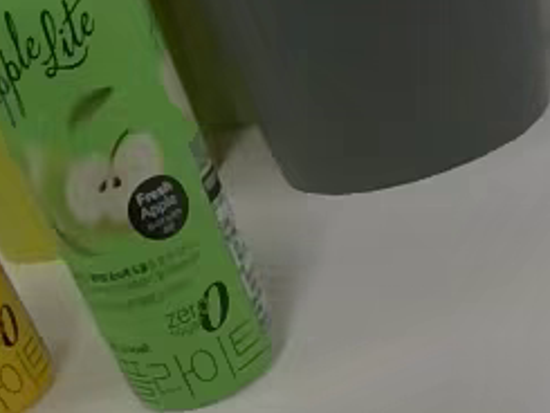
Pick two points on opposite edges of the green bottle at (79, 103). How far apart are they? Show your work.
True span ≈ 5.8 cm
Edges: (4, 135), (170, 66)
Span in pixels = √((170 - 4)² + (135 - 66)²) = 180 px
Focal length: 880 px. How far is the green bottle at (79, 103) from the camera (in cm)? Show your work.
Depth = focal length × true span / span in pixels = 880 × 5.8 / 180 = 28.4 cm
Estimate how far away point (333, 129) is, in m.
0.438
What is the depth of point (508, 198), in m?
0.390
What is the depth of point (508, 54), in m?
0.429
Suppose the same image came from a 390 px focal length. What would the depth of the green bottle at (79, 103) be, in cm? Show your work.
Depth = focal length × true span / span in pixels = 390 × 5.8 / 180 = 12.6 cm
